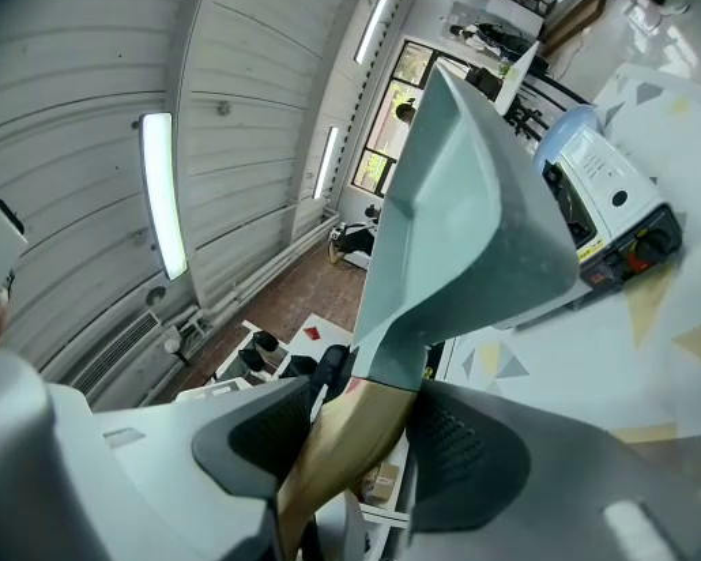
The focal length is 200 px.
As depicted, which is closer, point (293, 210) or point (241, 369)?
point (241, 369)

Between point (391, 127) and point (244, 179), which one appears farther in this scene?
point (391, 127)

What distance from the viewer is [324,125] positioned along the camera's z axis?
2.980 meters

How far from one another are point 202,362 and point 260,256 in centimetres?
188.9

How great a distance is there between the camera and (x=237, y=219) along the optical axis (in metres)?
2.407

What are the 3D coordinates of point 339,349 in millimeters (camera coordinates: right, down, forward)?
(-89, 543, 1587)

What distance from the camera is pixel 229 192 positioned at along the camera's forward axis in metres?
2.046

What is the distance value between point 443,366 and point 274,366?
2036mm

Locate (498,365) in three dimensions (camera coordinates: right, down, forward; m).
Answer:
(0.283, 0.165, 0.325)

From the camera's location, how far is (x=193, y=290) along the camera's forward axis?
198.7 centimetres

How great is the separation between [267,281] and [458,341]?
301.4cm

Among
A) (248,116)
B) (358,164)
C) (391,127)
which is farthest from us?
(358,164)

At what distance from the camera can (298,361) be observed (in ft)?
5.728

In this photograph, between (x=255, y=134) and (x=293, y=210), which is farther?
(x=293, y=210)

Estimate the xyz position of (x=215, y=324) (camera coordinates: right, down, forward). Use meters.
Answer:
(-1.600, 0.518, 2.205)

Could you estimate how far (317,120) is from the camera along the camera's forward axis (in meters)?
2.397

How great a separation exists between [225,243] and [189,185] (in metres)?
0.933

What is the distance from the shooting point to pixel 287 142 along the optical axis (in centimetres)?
246.9

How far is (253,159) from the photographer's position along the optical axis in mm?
2115

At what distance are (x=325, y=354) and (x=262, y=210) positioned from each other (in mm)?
2281

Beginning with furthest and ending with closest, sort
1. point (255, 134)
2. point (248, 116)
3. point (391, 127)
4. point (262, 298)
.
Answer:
point (391, 127)
point (262, 298)
point (255, 134)
point (248, 116)

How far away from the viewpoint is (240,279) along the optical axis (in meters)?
3.069

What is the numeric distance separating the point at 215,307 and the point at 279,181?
6.349 ft
